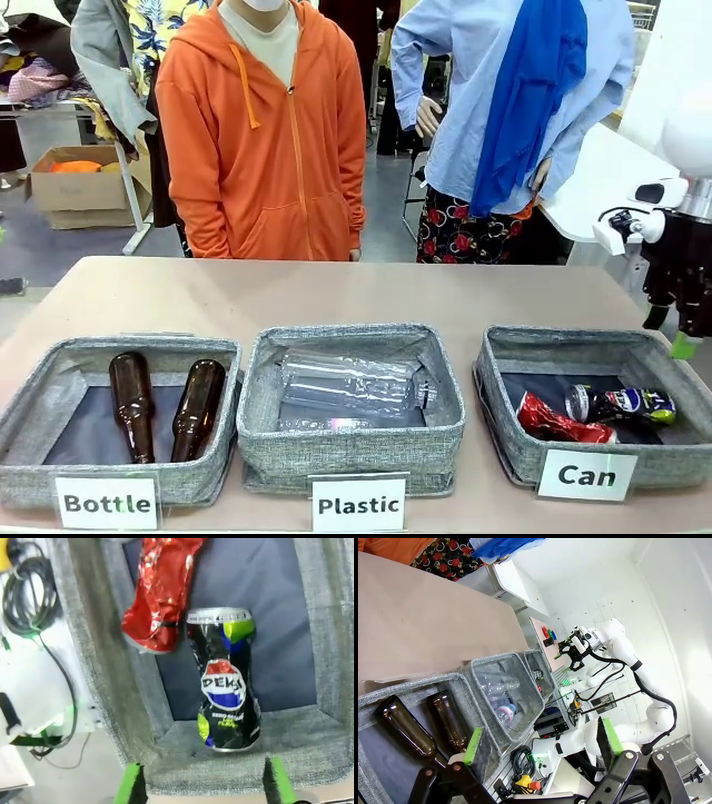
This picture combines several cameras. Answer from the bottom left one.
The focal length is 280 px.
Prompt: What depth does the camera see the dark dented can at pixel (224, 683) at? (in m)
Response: 0.240m

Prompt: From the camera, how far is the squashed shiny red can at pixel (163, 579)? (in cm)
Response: 23.4cm

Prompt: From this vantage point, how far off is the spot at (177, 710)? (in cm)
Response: 31.4cm

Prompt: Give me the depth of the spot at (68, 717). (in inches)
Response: 21.2in

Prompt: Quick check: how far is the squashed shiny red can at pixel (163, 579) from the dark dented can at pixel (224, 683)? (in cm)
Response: 10.4cm

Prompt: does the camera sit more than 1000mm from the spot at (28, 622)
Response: No

